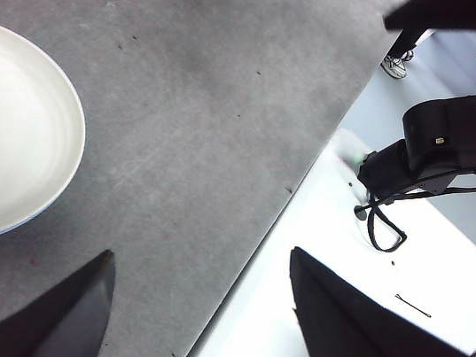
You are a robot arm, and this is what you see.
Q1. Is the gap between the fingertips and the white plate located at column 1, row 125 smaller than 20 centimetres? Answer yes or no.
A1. No

